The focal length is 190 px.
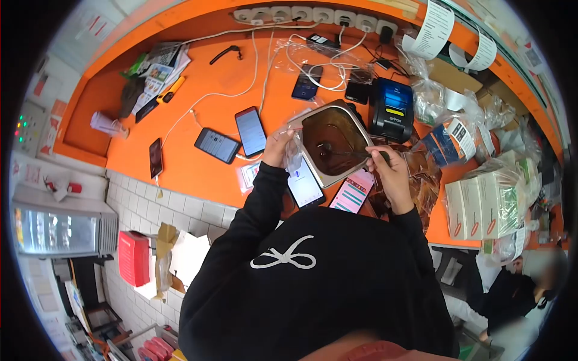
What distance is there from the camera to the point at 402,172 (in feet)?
0.98

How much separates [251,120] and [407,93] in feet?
1.55

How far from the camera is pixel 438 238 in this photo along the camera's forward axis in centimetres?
42.1

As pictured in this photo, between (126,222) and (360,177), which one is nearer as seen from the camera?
(360,177)

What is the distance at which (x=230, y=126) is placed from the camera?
1.722ft

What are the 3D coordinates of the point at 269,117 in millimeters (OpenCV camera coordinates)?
(-71, -221, 528)

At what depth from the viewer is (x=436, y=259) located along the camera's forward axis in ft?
3.29

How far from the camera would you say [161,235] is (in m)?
0.80

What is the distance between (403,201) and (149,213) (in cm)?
190.2

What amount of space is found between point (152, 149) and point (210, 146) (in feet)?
0.95

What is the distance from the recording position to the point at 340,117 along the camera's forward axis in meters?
0.43

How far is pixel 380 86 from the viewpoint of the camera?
1.410 ft

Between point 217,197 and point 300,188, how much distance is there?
0.771 feet

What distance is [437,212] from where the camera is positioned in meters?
0.43

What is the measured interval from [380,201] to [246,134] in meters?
0.42

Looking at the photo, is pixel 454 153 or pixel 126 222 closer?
pixel 454 153

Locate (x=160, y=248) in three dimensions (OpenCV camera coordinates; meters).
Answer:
(-0.701, 0.309, 0.757)

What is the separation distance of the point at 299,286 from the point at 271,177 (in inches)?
9.42

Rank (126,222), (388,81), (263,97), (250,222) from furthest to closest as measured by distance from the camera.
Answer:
1. (126,222)
2. (263,97)
3. (388,81)
4. (250,222)

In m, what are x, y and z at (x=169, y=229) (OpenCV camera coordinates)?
(-0.706, 0.226, 0.879)

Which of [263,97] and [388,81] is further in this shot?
[263,97]

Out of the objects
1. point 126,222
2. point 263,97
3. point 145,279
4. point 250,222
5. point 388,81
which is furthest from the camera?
point 126,222

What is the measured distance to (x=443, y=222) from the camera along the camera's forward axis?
1.371ft
